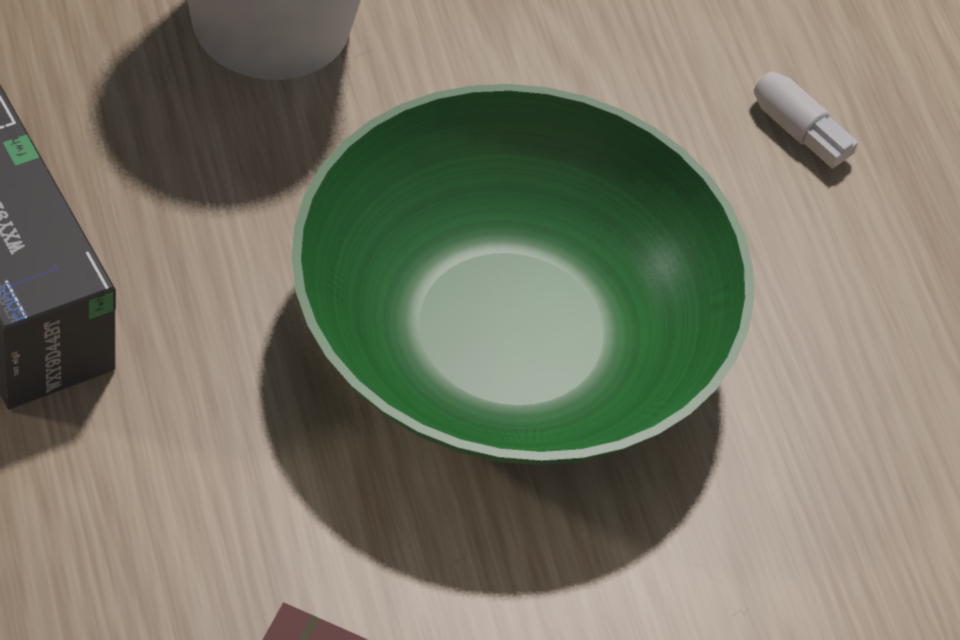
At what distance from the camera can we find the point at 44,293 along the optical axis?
33.72 inches

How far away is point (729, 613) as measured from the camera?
34.30 inches

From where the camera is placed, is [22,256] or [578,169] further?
[578,169]

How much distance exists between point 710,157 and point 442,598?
0.685 ft

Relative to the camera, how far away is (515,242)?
3.091 ft

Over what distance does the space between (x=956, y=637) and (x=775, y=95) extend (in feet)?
0.709

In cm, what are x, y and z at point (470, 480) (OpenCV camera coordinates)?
(-0.3, 5.2, 88.9)

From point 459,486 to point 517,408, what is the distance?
0.114 ft

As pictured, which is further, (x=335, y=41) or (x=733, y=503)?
(x=335, y=41)

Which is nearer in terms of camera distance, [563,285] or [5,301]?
[5,301]

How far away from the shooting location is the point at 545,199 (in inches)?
37.21

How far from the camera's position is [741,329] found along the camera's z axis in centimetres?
88.6

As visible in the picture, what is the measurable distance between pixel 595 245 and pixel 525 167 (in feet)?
0.119

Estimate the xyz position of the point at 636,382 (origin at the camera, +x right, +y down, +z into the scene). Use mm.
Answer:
(52, 21, 909)

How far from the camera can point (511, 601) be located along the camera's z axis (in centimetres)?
86.5

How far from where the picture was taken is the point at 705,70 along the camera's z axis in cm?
100.3

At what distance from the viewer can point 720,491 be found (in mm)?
897

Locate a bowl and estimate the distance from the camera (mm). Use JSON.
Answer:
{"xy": [522, 273], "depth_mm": 935}
